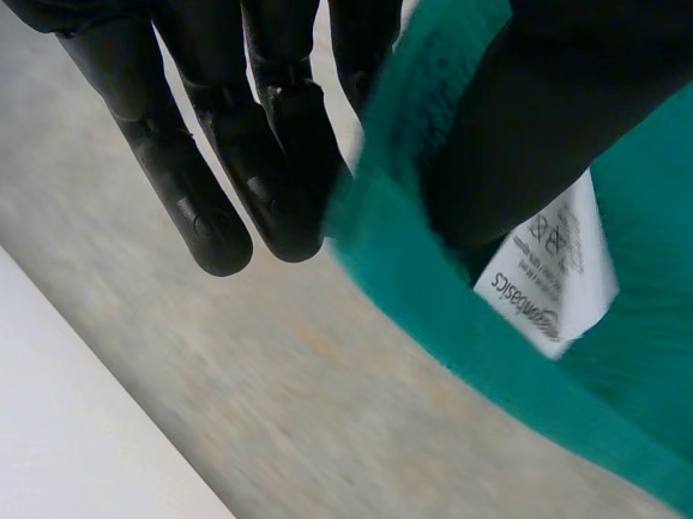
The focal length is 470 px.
1. Is the surface at [11, 194] farther from the camera than the surface at [218, 477], or is it the other way around?
the surface at [11, 194]
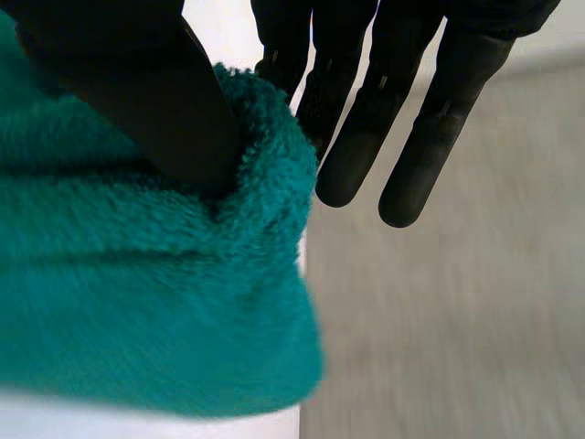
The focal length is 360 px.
2. Is the surface at [62, 407] farther from the camera than the surface at [543, 390], or is it the other way around?
the surface at [543, 390]
